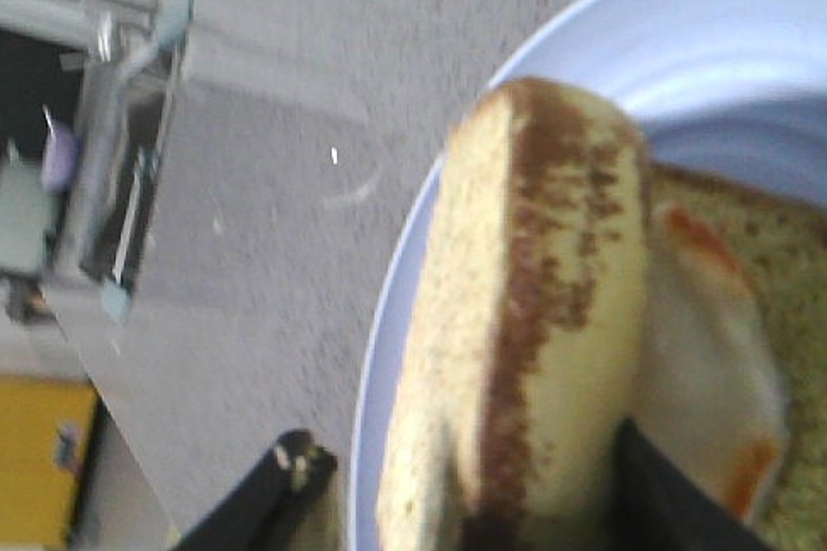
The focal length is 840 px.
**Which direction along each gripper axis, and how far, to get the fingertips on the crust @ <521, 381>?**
Right 1 cm, up 2 cm, back 1 cm

